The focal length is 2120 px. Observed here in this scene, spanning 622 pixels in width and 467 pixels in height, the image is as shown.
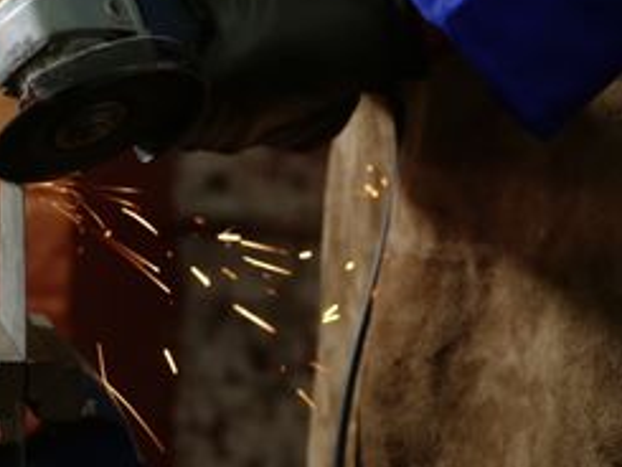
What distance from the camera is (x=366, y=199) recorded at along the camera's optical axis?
1.40m

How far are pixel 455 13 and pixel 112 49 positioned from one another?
219 mm

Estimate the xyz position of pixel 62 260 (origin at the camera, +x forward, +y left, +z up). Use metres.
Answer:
(1.78, 0.21, -0.02)

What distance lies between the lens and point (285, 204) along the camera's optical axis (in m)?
2.05

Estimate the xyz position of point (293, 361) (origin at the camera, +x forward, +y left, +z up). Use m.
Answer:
(2.09, 0.02, -0.13)

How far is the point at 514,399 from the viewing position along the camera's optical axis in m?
1.32

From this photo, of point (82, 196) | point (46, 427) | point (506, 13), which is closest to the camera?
point (46, 427)

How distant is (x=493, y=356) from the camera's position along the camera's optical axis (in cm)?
132

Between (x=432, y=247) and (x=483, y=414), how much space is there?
0.36ft

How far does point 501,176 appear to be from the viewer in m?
1.29

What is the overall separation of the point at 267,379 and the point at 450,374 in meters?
0.77

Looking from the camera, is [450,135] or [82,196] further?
[82,196]

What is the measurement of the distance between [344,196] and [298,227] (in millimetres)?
610

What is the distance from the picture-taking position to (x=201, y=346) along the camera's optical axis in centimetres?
211

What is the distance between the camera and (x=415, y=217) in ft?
4.38

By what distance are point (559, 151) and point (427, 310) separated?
0.47 ft

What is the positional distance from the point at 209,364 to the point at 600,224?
897 mm

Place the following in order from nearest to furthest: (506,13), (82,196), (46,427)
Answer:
(46,427), (506,13), (82,196)

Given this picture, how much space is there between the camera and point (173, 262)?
82.3 inches

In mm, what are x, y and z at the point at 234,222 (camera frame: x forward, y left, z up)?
(2072, 74, 11)

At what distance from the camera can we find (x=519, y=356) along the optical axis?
1310 millimetres

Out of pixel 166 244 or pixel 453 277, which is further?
pixel 166 244

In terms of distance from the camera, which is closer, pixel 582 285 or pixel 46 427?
pixel 46 427
